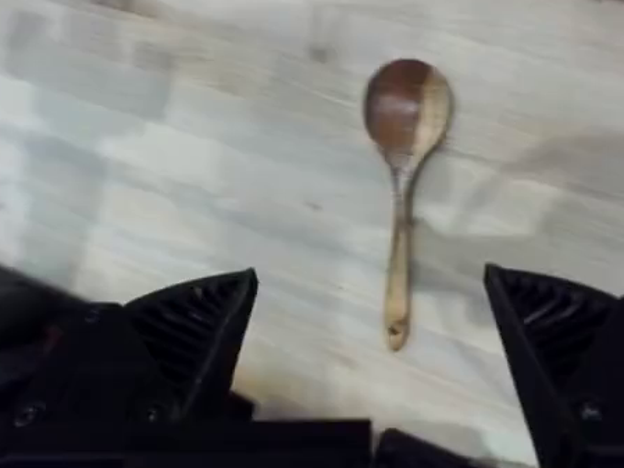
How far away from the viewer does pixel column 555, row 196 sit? 0.382 m
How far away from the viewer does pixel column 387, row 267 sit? 0.438 m
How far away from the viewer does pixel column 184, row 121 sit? 0.491 m
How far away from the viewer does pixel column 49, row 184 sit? 0.556 m
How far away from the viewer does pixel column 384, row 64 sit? 0.417 m
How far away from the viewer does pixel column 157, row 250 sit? 0.519 m
